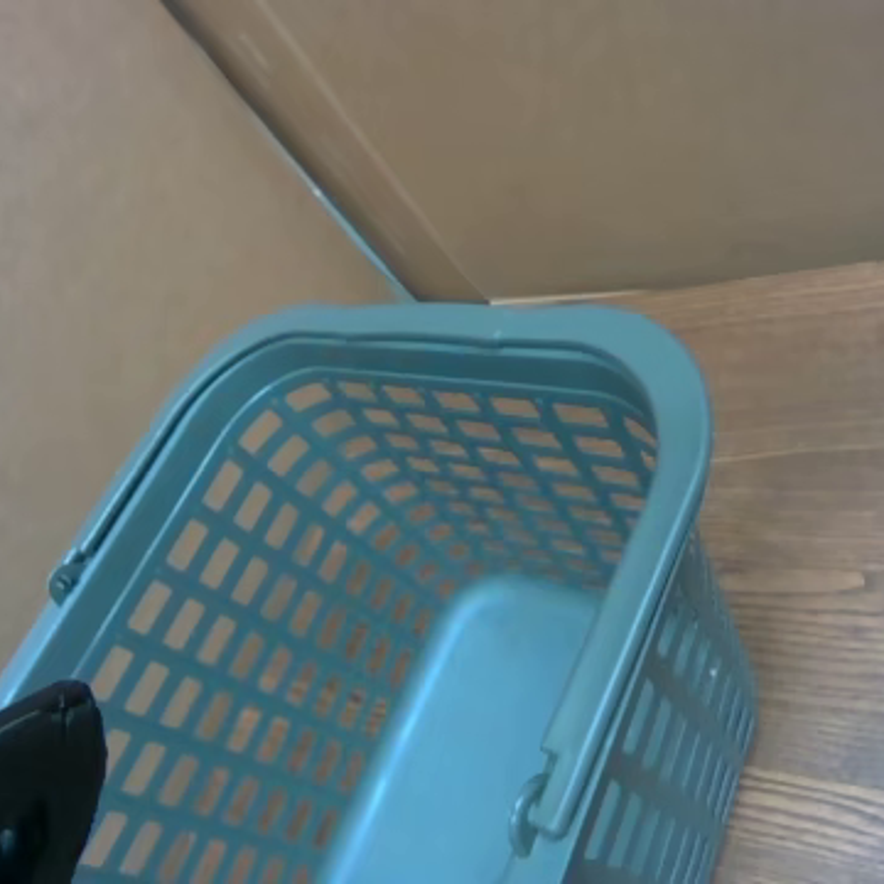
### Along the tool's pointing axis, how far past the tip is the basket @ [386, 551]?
Roughly 36.5 centimeters.

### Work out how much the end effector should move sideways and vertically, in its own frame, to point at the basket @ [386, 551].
7.7 centimeters left, 21.9 centimeters down.

